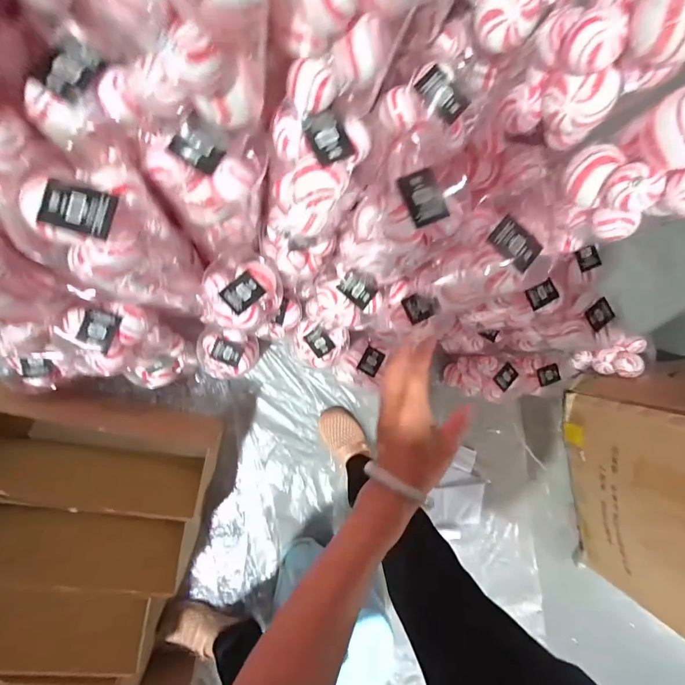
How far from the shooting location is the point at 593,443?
1084mm

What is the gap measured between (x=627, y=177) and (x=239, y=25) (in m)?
0.388

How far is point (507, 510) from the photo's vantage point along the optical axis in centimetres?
117.7

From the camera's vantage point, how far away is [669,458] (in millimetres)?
859

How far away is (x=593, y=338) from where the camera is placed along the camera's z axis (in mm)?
736

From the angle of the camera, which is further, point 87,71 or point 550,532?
point 550,532

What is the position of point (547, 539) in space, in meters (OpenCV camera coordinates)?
(0.687, 0.662, 1.241)

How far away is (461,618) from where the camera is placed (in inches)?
19.78

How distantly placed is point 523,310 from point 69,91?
73.9 centimetres

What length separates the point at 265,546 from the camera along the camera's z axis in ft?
3.345

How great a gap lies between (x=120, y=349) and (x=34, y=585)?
0.897 metres

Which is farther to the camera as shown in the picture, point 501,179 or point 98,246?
point 501,179

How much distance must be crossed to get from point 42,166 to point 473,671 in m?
0.779

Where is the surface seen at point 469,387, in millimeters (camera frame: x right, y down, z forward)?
(357, 128, 1043)

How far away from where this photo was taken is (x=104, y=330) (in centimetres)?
55.2

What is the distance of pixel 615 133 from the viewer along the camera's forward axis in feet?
1.358

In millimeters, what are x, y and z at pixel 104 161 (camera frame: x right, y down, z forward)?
(-278, -212, 432)

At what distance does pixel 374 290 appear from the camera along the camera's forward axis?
2.129ft

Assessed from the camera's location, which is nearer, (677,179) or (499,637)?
(677,179)

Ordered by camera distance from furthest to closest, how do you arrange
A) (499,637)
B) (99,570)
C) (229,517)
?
(99,570)
(229,517)
(499,637)

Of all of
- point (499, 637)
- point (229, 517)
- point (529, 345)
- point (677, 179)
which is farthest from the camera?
point (229, 517)

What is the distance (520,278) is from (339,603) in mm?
400

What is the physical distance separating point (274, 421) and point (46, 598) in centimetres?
77.7
